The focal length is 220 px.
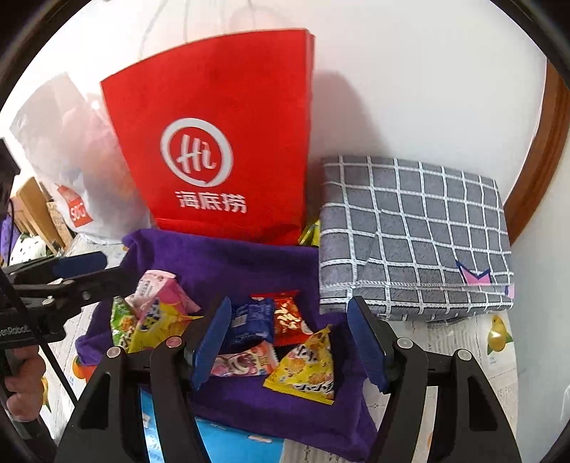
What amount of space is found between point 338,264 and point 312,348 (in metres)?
0.094

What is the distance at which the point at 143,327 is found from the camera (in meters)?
0.166

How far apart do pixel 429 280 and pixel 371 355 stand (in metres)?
0.194

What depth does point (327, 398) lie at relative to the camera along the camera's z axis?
171mm

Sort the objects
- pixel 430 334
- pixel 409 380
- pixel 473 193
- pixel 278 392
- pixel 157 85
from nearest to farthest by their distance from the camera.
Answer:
1. pixel 409 380
2. pixel 157 85
3. pixel 278 392
4. pixel 430 334
5. pixel 473 193

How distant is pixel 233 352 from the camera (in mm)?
211

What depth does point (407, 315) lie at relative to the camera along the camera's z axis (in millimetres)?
222

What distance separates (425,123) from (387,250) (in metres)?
0.213

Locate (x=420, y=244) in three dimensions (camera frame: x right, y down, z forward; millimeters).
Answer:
(167, 3, 245)

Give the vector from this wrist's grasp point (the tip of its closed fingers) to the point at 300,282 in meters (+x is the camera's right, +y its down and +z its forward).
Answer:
(0.012, 0.012, 0.133)

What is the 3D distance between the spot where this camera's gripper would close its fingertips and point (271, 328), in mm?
92

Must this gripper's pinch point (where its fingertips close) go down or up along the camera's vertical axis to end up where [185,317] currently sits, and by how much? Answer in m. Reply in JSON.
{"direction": "down", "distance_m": 0.036}

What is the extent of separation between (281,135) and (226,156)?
5.9 cm

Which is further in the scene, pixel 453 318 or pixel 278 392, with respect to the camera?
pixel 453 318

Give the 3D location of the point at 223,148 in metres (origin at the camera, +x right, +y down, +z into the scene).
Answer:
(-0.063, -0.090, 0.190)

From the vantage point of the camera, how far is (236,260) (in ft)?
0.923

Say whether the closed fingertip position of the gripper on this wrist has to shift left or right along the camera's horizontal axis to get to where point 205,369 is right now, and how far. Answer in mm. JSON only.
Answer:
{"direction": "left", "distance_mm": 34}

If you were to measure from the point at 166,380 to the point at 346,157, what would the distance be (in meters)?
0.332

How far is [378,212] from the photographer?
271 millimetres

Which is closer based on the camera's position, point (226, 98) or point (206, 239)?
point (226, 98)

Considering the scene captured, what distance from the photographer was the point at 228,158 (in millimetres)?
198

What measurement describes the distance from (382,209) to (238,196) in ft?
0.606

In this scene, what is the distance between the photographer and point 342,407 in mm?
160

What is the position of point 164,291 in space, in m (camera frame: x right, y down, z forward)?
(-0.133, 0.052, 0.202)

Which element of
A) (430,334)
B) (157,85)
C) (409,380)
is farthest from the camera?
(430,334)

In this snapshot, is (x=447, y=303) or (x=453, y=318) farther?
(x=453, y=318)

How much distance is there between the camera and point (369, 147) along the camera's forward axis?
301 mm
